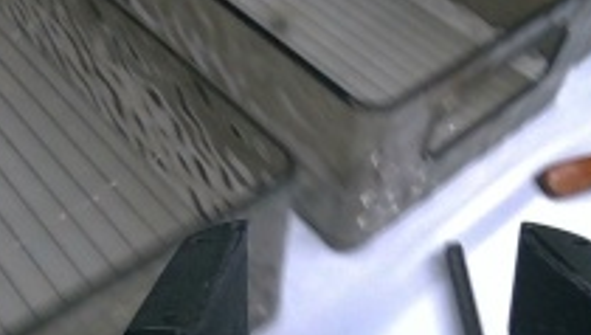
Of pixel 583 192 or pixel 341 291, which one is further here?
pixel 583 192

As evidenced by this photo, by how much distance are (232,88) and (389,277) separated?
0.308 ft

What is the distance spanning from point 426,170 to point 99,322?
14.1cm

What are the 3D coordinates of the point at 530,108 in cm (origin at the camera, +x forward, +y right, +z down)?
(28.2, 10.9, -2.7)

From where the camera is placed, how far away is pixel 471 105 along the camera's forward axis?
0.797ft

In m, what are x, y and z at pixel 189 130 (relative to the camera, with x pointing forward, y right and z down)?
(0.212, -0.035, -0.012)

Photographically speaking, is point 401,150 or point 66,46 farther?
point 66,46

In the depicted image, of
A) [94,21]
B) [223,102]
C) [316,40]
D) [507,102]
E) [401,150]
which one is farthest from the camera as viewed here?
[316,40]

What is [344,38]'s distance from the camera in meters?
0.329

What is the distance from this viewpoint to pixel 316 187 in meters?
0.225

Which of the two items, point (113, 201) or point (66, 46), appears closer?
point (113, 201)

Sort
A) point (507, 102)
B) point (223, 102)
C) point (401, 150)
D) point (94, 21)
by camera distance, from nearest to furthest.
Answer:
point (223, 102) → point (401, 150) → point (94, 21) → point (507, 102)

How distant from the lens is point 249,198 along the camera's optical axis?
16.0 cm

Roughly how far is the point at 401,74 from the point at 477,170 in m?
0.067

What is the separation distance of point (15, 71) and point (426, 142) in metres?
0.197

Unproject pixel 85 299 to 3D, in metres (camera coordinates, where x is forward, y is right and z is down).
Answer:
(0.138, -0.047, 0.030)

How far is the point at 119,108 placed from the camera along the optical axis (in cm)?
25.7

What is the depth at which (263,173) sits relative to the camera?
18.2 centimetres

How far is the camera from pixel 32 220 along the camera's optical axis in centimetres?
24.1

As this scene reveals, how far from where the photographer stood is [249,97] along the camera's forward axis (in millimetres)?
230

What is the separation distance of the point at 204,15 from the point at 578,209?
174mm

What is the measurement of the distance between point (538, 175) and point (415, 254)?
7.3 centimetres

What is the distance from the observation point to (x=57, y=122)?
27.6 centimetres
